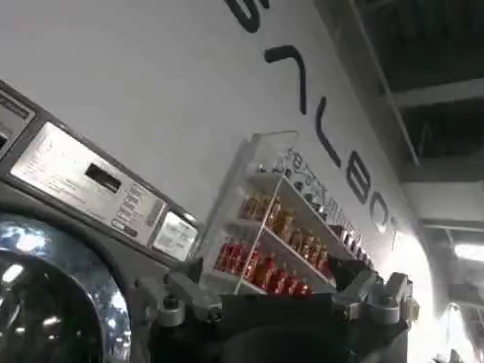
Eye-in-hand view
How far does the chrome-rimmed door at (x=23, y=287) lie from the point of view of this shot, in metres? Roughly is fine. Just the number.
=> 0.57
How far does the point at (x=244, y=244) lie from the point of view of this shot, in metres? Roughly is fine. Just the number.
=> 1.90
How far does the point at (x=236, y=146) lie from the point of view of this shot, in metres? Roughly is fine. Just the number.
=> 2.13
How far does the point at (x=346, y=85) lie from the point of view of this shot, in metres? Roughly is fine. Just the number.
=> 3.35
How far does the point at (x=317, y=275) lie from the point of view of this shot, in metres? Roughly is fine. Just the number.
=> 2.21
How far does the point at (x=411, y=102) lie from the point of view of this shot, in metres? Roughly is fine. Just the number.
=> 3.54
